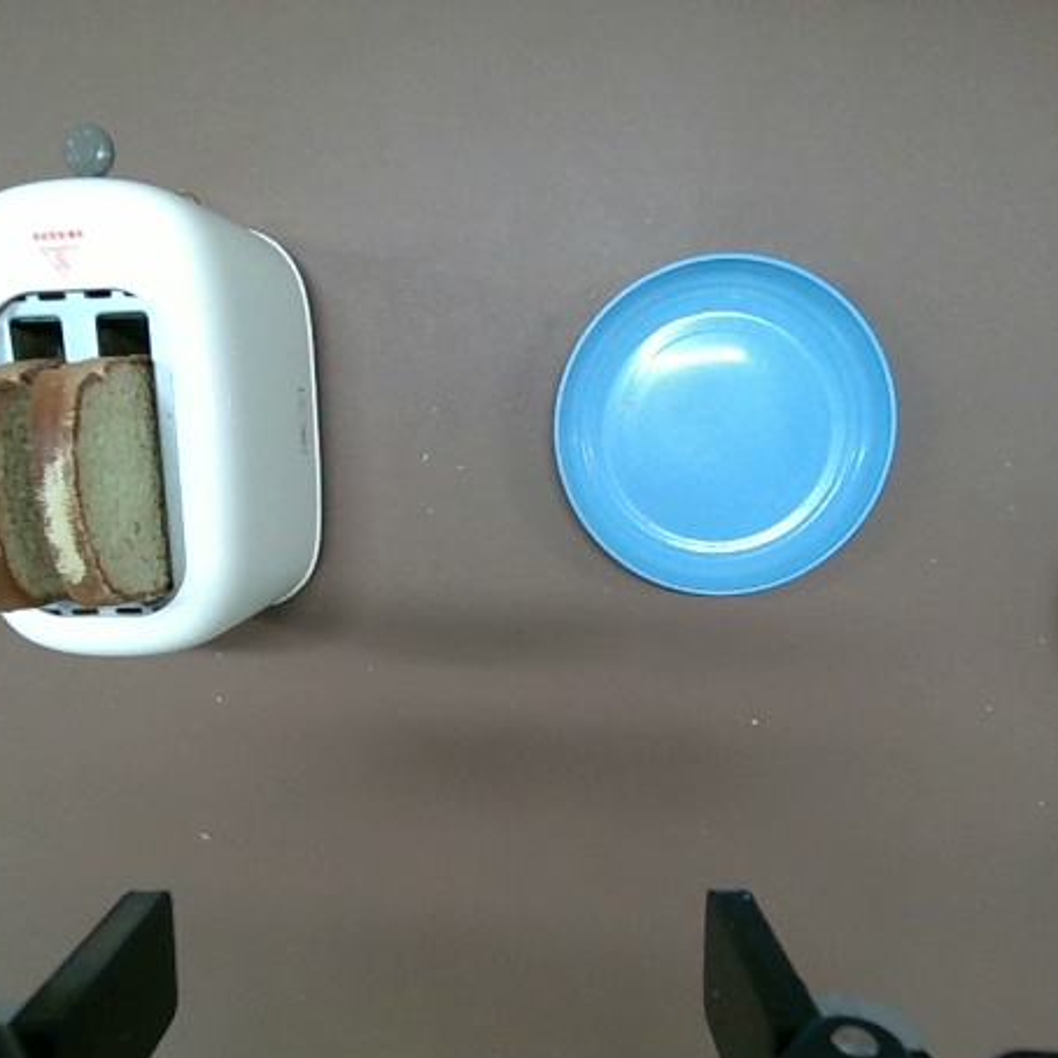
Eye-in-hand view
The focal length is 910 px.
(1) If the wrist turned the camera toward the slice at [96, 441], would it be turning right or left?
Solution: Left
(2) After a pan to centre the blue plate at [728, 397] that goes twice as far as needed, on which side of centre does the blue plate at [728, 397] end up, left or right?
Solution: Left
(3) Suppose the blue plate at [728, 397] gets nudged to the left in the picture; would it end up more centred?
Solution: Yes
